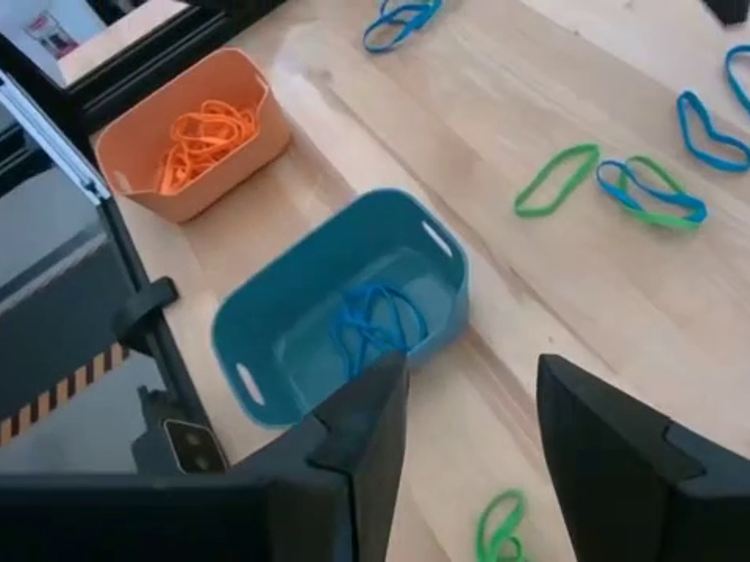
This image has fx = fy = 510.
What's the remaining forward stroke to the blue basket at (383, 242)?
25.3 cm.
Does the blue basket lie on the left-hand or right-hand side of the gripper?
Left.
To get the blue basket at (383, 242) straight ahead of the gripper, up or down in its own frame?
Down.
